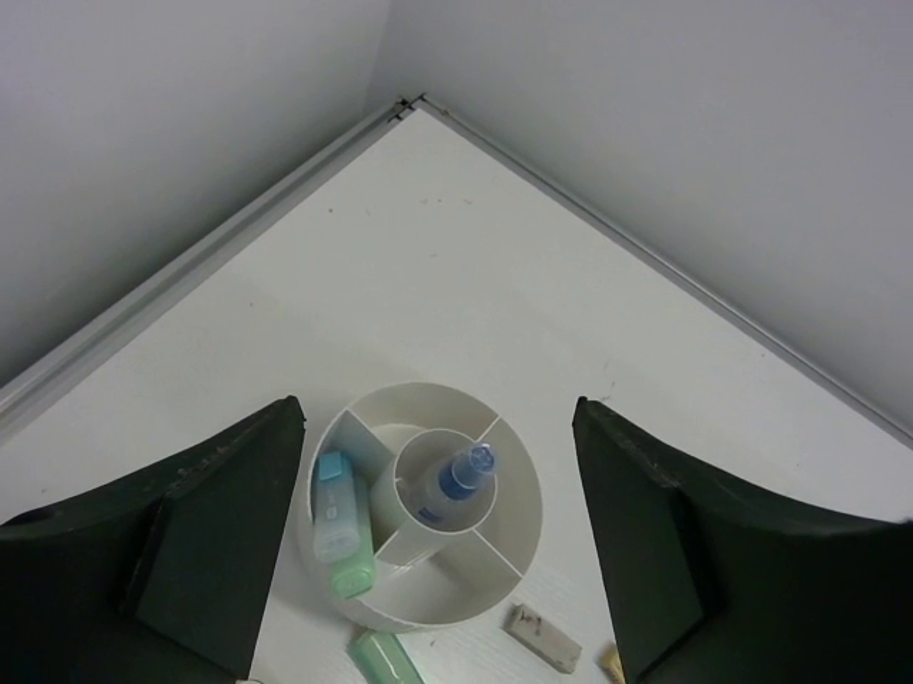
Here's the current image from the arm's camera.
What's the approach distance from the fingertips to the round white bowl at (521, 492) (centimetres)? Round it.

8 centimetres.

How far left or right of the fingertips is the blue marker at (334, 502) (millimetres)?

Left: 63 millimetres.

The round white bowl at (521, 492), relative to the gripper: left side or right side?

Right.

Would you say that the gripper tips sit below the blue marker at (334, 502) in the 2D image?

No.

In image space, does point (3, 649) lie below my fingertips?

Yes.

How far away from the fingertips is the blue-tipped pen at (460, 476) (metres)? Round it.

0.16 metres.

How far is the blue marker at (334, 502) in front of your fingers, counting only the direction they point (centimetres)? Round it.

5 centimetres.

